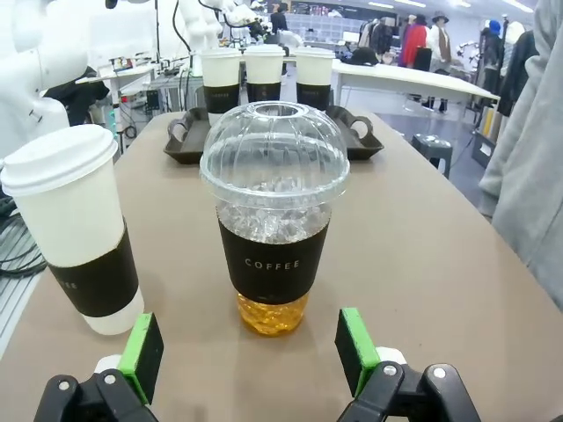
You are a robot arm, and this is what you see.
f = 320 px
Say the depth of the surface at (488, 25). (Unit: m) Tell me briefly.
The surface at (488, 25) sits 2.883m from the camera.
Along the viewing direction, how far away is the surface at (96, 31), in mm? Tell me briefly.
The surface at (96, 31) sits 1584mm from the camera.
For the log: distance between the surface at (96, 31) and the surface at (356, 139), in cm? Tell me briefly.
A straight line from the surface at (96, 31) to the surface at (356, 139) would be 198.8cm long.
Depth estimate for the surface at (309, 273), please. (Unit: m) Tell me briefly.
The camera is separated from the surface at (309, 273) by 0.215m.
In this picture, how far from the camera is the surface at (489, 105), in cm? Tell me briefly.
The distance between the lens and the surface at (489, 105) is 278.6cm.
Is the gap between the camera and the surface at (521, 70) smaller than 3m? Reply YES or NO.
YES.
